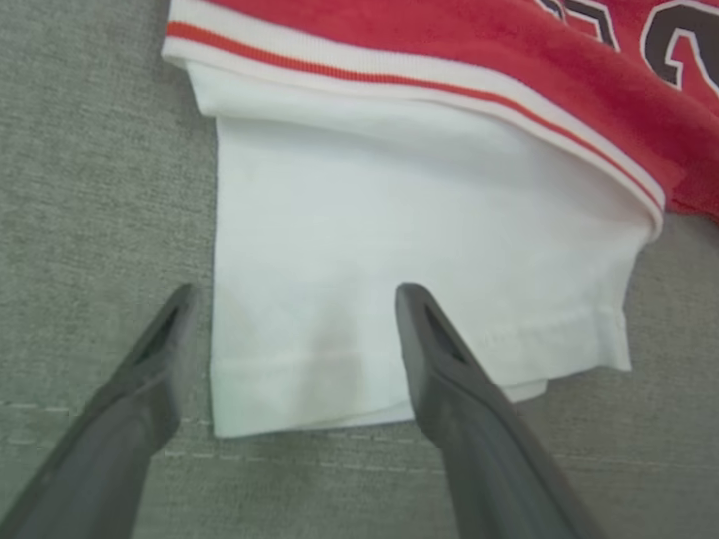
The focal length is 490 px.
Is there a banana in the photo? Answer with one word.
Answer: No
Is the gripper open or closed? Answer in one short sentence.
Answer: The gripper is open.
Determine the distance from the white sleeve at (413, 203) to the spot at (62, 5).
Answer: around 10.1 cm
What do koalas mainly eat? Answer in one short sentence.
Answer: Koalas mainly eat eucalyptus leaves.
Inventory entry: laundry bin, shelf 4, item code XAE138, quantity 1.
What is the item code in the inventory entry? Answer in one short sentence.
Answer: The item code is XAE138.
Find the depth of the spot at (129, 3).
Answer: around 11.4 cm
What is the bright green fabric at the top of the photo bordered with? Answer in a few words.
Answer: It's red, with a white striped edge.
